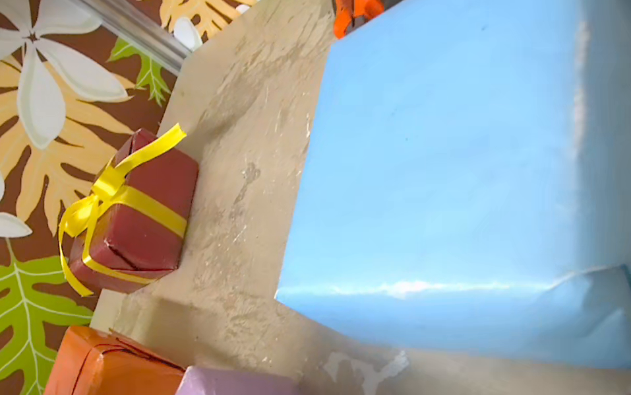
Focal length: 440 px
The camera sees the spot at pixel (x=488, y=39) at a depth of 6.3 inches.
Of the spot at pixel (x=321, y=181) and the spot at pixel (x=566, y=218), the one nearer the lens is the spot at pixel (x=566, y=218).
The z-distance from the camera to the spot at pixel (x=414, y=232) is 5.9 inches.
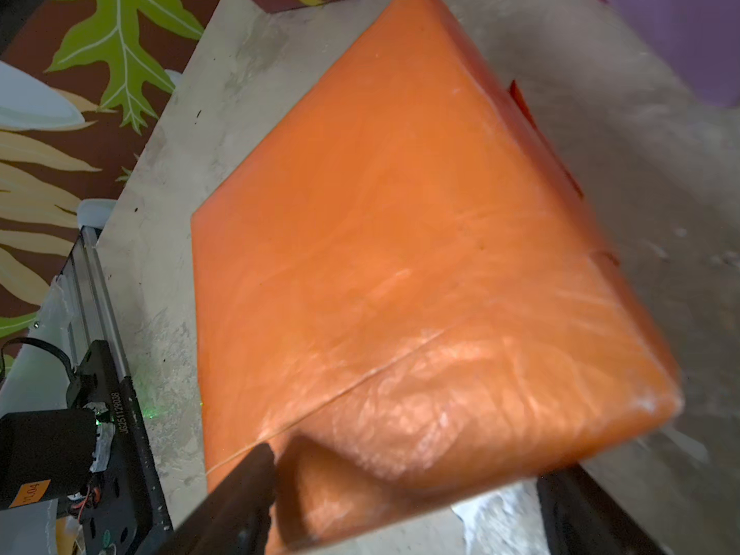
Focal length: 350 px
The camera sees the spot at pixel (x=649, y=200) at a depth of 4.8 inches.
The z-distance from the camera to the spot at pixel (x=298, y=394) is 4.1 inches.
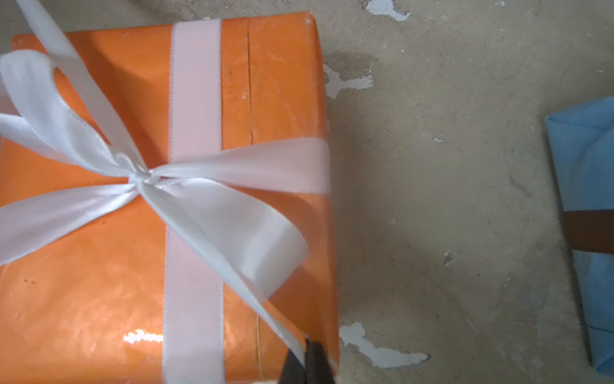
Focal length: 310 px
The camera sees the spot at pixel (x=307, y=38) at a depth of 5.1 inches.
The z-distance from the camera to the spot at pixel (x=124, y=150) is 4.5 inches.
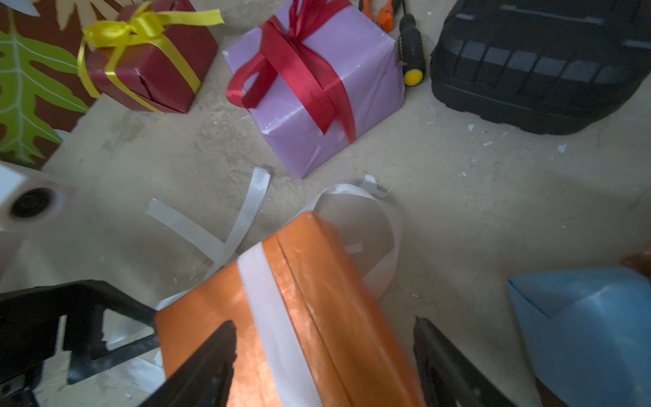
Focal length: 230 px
The camera sees the spot at pixel (x=430, y=155) at a depth of 8.9 inches.
The z-distance from the camera to the spot at pixel (x=371, y=196) is 9.0 inches.
